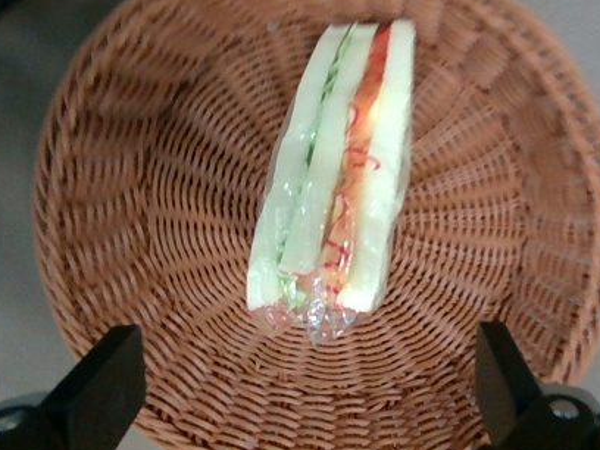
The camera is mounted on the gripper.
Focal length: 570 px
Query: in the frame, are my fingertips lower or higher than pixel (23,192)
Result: The fingertips are lower in the frame.
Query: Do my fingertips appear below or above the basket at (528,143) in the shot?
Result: The fingertips appear below the basket at (528,143) in the shot.
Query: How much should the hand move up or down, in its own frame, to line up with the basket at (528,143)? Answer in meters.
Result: Move the gripper 0.032 m up.
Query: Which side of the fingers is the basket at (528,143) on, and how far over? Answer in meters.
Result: Just about 0.088 m to the right.
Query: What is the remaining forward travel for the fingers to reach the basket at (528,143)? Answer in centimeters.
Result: 14.0 cm.
